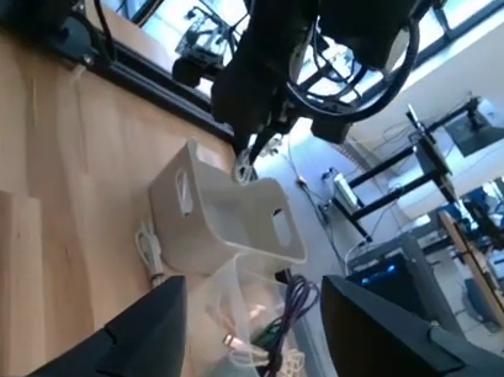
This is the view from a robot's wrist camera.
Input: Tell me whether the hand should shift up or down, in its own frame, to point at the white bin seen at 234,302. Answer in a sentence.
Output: In the end effector's frame, the vertical direction toward the white bin seen at 234,302 is down.
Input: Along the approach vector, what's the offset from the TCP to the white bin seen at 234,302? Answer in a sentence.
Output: The forward offset of the white bin seen at 234,302 from the gripper's fingertips along the approach axis is 237 millimeters.
